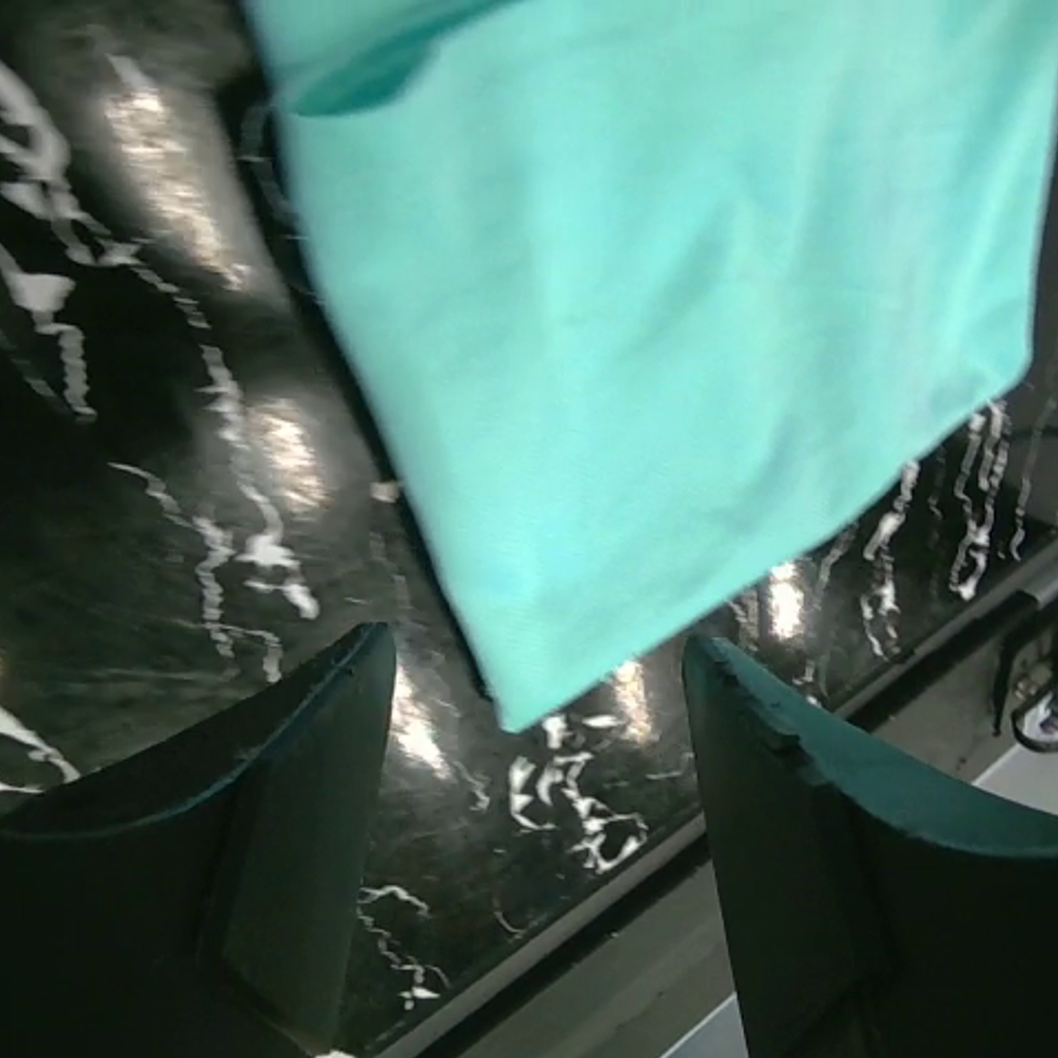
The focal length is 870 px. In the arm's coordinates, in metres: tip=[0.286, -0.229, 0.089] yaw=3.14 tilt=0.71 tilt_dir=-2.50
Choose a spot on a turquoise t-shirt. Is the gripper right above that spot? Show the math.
Turquoise t-shirt: at (671, 266)
Spot straight below the gripper: (360, 500)
Gap right in the picture ≈ 0.076 m
Gap up in the picture ≈ 0.050 m
Picture right, in the arm's axes = (cos(yaw), sin(yaw)) = (cos(3.14), sin(3.14)) = (-1.000, 0.002)
Picture up, in the arm's axes = (-sin(yaw), cos(yaw)) = (-0.002, -1.000)
Move = gap right · picture right + gap up · picture up = 0.076 · (-1.000, 0.002) + 0.050 · (-0.002, -1.000) = (-0.076, -0.050) m
New position = tip + move = (0.286, -0.229) + (-0.076, -0.050) = (0.210, -0.279) m
Length of the move = √((-0.076)² + (-0.050)²) = 0.091 m
Lined up (within 0.02 m)? 0.091 ≥ 0.02, so no
